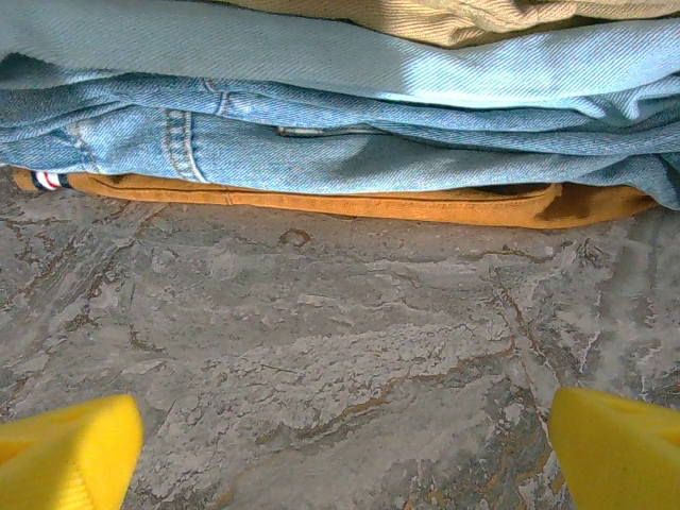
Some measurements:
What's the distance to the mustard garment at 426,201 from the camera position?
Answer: 19.6 centimetres.
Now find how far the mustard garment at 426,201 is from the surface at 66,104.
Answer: 16.1 centimetres.
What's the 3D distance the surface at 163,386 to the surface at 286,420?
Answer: 4.9 centimetres.
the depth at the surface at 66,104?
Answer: 17.1 centimetres.
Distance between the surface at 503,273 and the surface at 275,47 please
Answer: 13.6 centimetres.
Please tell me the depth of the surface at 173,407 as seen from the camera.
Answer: 15.1 centimetres.
